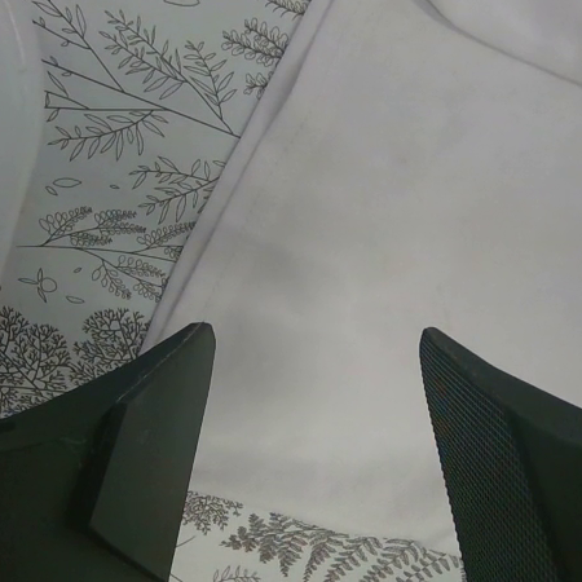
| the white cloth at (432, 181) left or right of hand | Right |
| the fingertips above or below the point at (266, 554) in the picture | Above |
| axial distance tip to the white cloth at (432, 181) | 8 cm |
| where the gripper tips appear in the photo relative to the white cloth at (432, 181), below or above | Below |
